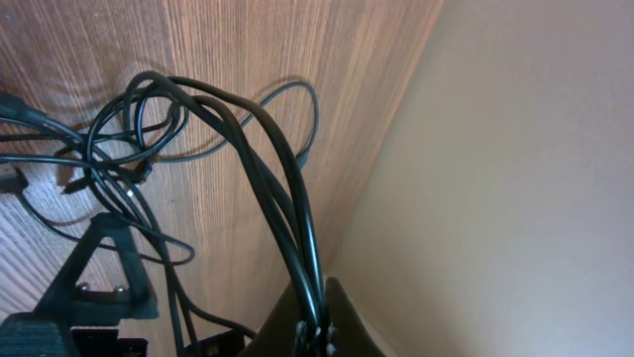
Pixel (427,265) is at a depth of 26.4 inches.
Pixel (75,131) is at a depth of 8.1 inches.
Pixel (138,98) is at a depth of 8.6 inches.
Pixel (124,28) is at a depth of 7.5 inches.
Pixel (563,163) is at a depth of 16.5 inches.
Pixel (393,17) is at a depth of 14.8 inches.
